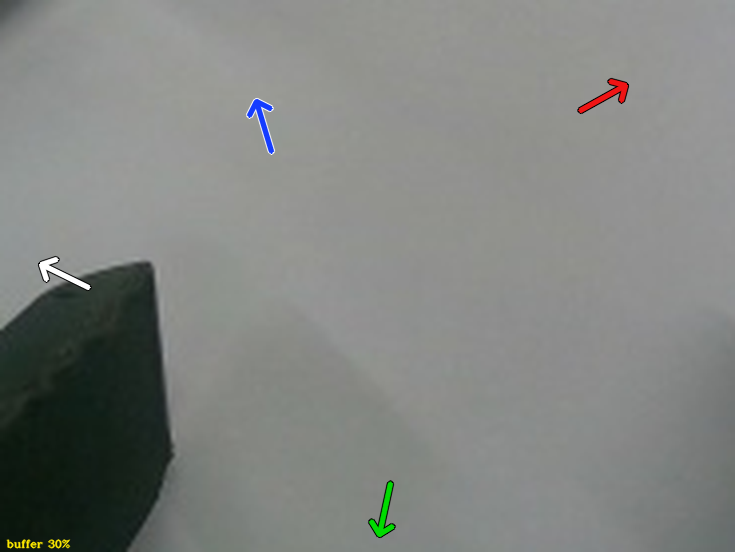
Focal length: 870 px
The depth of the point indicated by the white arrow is 12.0 cm.
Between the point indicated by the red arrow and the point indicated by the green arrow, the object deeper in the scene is the point indicated by the red arrow.
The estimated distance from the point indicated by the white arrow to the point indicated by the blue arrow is 3.8 cm.
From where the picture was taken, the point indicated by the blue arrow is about 12.9 cm away.
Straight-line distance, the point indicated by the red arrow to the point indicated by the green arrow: 7.3 cm.
